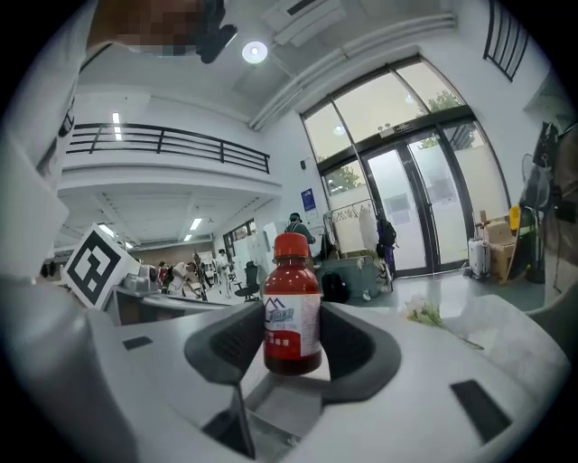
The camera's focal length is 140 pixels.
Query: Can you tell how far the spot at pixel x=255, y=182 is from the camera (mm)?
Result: approximately 2909 mm
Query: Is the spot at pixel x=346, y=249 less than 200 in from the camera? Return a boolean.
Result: true
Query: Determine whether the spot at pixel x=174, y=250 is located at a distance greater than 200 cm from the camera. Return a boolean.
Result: true
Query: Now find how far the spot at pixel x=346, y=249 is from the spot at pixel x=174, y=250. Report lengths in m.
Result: approximately 6.490 m
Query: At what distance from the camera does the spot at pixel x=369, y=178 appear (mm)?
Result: approximately 2360 mm
